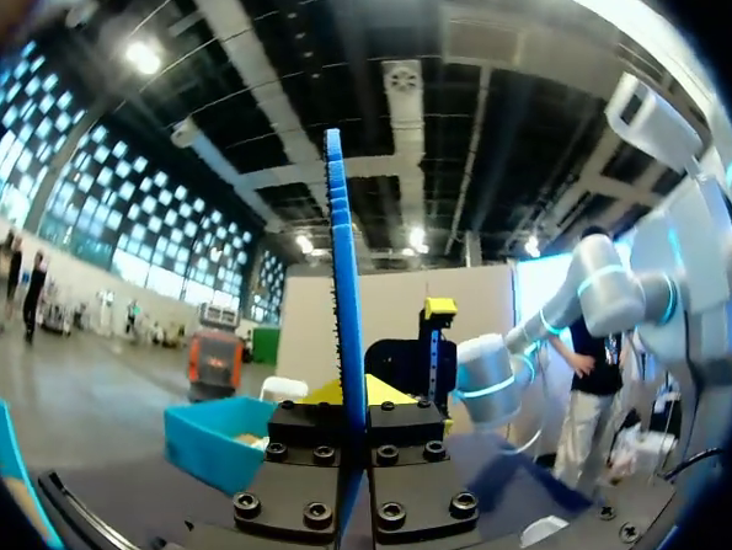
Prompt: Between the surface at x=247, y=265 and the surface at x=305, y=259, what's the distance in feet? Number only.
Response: 7.0

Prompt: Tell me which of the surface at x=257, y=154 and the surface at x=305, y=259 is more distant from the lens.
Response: surface at x=305, y=259

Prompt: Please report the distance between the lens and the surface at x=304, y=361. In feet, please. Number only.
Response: 8.5

